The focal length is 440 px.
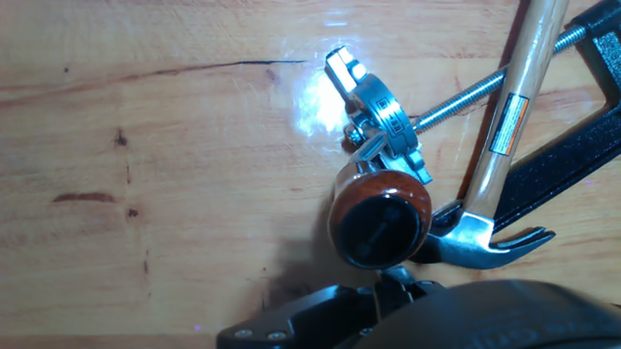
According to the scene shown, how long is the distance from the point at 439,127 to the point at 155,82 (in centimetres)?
28.4

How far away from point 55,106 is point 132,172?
99 millimetres

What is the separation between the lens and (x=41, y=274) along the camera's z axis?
1.442 feet

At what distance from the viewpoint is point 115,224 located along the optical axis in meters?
0.439

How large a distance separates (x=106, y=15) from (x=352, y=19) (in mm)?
241

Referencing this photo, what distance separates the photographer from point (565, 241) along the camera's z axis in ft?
1.455

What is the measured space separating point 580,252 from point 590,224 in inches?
1.18

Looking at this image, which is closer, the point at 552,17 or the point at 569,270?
the point at 552,17

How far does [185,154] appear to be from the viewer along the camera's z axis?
43.7cm

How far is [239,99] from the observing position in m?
0.435

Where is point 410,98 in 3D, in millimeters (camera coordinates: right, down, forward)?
(93, -77, 435)

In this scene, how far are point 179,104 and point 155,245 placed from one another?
5.64 inches

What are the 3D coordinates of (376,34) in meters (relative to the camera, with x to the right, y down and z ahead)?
(0.059, -0.140, 0.433)

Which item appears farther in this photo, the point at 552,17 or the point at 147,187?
the point at 147,187

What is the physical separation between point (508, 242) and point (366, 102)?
196 mm

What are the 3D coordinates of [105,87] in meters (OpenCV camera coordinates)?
(-0.208, -0.087, 0.434)

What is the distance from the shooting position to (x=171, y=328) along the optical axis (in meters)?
0.443

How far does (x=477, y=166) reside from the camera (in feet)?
1.339

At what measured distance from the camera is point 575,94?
43.6 cm

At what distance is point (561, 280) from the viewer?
446 mm

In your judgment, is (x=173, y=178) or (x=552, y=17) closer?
(x=552, y=17)
